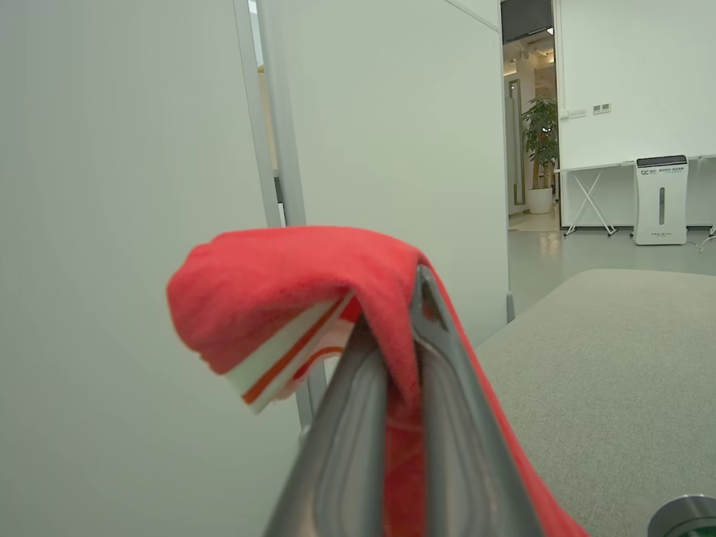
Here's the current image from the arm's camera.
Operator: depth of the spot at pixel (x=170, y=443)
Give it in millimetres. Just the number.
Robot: 585
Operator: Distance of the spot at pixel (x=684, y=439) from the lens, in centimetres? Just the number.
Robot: 40.0
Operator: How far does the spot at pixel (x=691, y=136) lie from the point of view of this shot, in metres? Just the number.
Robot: 2.719
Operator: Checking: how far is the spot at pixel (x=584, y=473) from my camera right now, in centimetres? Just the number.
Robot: 39.6
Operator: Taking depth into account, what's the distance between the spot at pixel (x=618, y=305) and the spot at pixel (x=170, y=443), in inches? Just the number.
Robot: 37.5
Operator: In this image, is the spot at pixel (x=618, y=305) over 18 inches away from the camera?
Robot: yes
